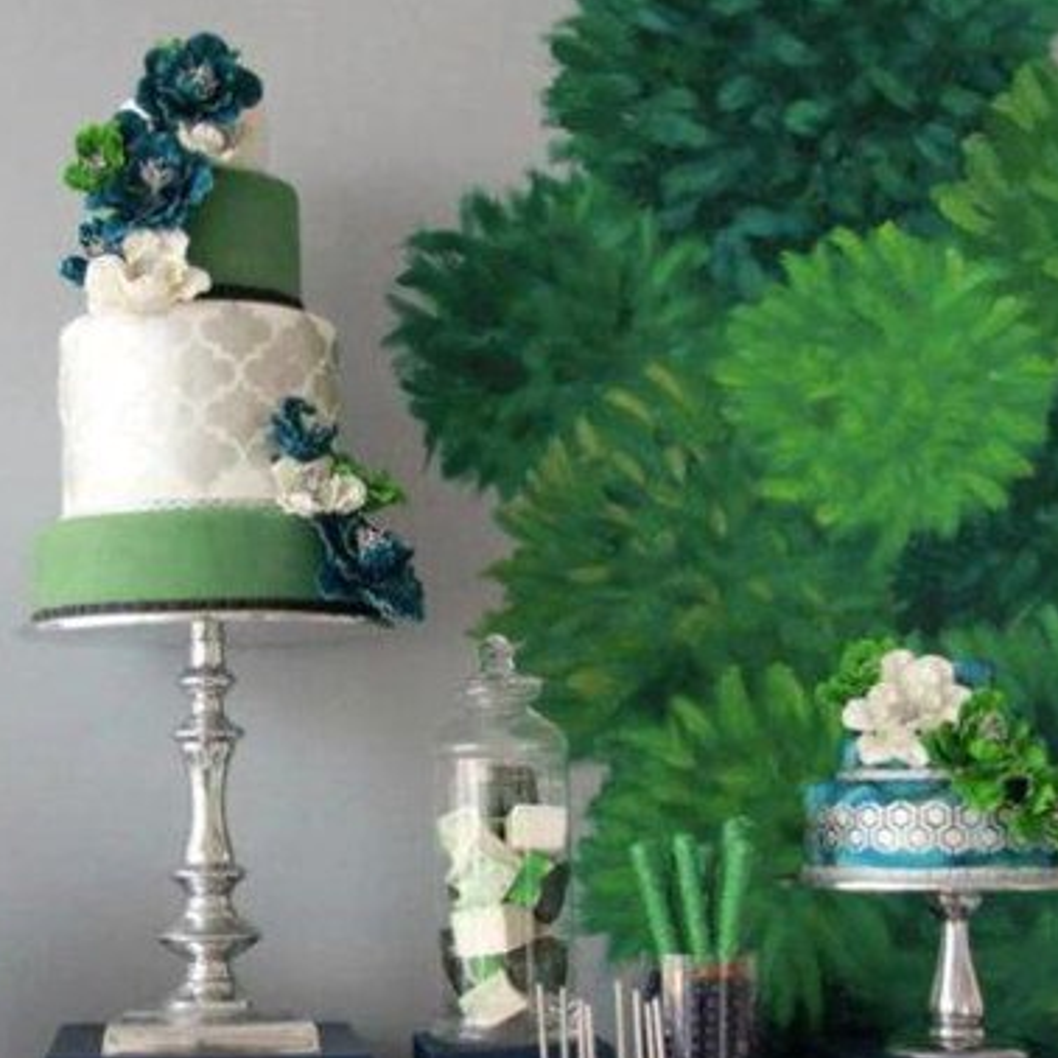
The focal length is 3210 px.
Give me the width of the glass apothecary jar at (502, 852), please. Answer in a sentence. My estimate is 0.09 m.
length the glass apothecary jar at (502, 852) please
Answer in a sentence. It's 0.28 m long.
